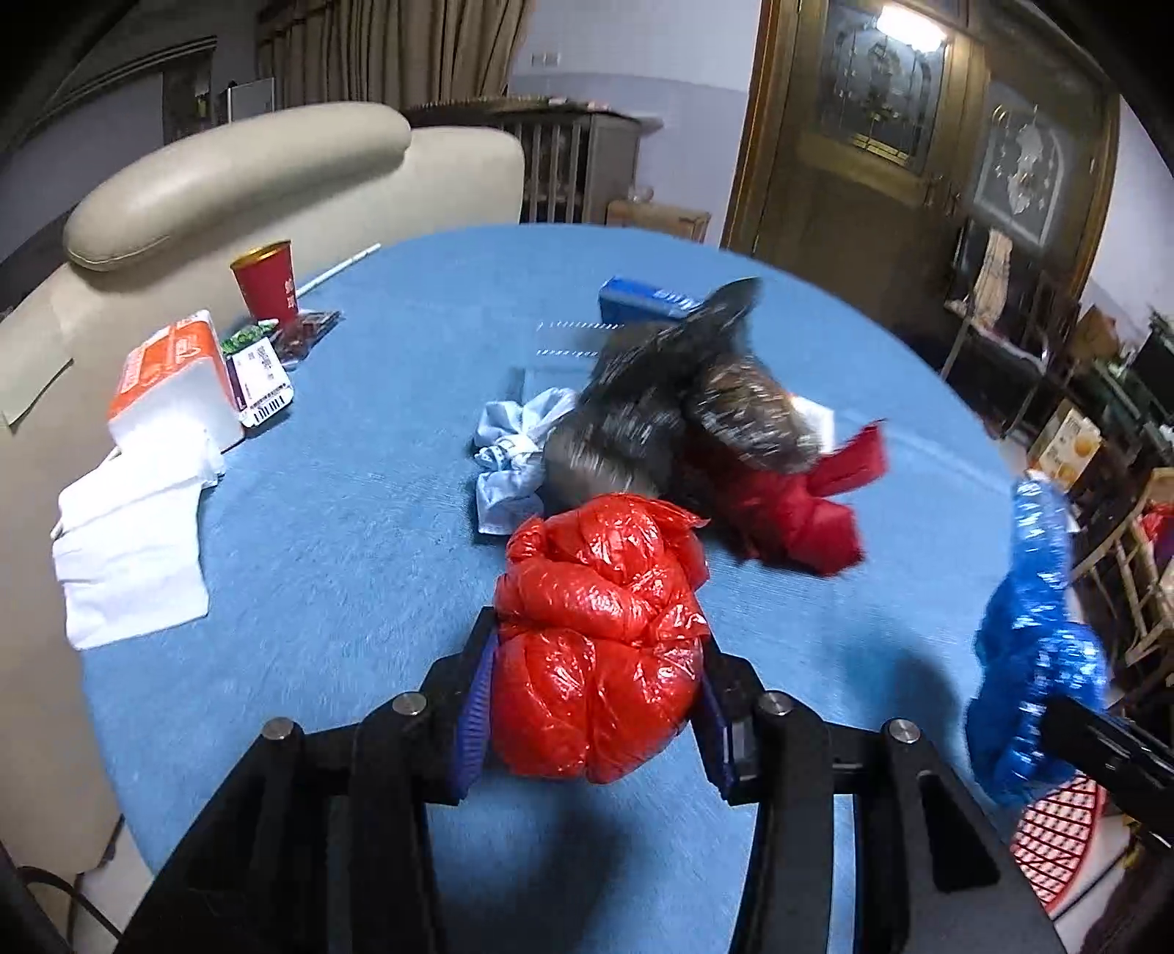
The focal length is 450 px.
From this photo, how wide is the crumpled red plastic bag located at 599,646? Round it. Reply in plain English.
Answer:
Width-wise, the crumpled red plastic bag located at 599,646 comes in at 5 centimetres.
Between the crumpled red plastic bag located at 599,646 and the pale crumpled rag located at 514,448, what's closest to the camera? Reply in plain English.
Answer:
When the crumpled red plastic bag located at 599,646 and the pale crumpled rag located at 514,448 are compared by distance to the camera, the closer is the crumpled red plastic bag.
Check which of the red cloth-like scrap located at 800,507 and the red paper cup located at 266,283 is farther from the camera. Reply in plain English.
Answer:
Measured from the camera, the farther of the red cloth-like scrap located at 800,507 and the red paper cup located at 266,283 is the red paper cup.
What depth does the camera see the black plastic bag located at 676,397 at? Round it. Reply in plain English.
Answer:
Relative to the camera, the black plastic bag located at 676,397 sits at a depth of 17 centimetres.
